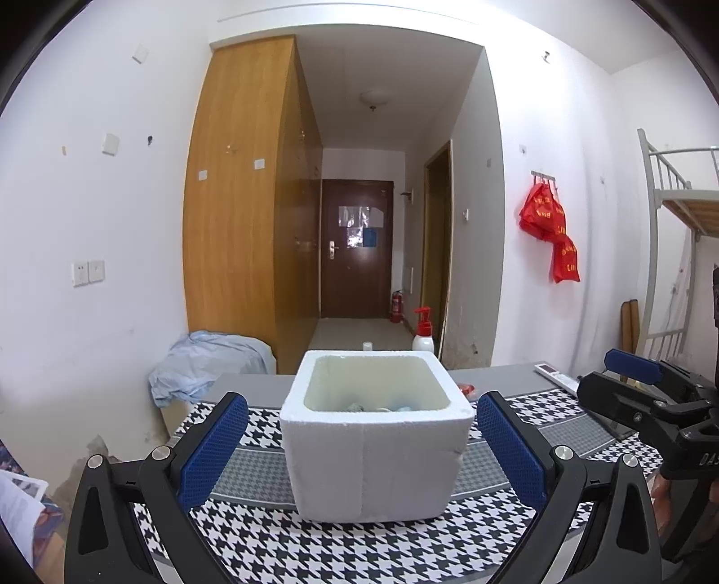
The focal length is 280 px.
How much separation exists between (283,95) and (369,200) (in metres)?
2.663

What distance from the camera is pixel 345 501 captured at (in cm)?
24.3

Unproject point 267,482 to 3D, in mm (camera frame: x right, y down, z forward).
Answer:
(-131, 235, 315)

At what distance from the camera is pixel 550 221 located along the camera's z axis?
1209 mm

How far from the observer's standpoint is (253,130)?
123.6 cm

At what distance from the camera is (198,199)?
1.306 meters

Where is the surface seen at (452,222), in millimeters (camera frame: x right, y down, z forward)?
(744, -739, 2104)

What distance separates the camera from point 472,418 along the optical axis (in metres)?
0.225

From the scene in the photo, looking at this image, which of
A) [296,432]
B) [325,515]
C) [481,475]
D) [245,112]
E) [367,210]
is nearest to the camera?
[296,432]

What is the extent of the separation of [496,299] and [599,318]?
39.94 inches

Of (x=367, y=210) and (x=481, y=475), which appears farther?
(x=367, y=210)

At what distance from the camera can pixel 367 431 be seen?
221 millimetres

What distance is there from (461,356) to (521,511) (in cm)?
180.8

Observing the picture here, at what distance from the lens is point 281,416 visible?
0.223 metres

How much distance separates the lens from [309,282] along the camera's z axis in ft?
9.745

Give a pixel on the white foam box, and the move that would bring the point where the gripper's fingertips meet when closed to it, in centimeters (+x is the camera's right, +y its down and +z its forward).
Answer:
(375, 453), offset (1.2, 9.2, 9.7)

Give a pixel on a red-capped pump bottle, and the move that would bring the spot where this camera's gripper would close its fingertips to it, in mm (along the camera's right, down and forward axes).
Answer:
(423, 336), offset (113, 9, 371)

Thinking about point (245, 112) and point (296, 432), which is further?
point (245, 112)

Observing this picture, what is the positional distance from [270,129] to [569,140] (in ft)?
6.340

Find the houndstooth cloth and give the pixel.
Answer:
(279, 549)

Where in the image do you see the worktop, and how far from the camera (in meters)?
(255, 386), 0.586 meters
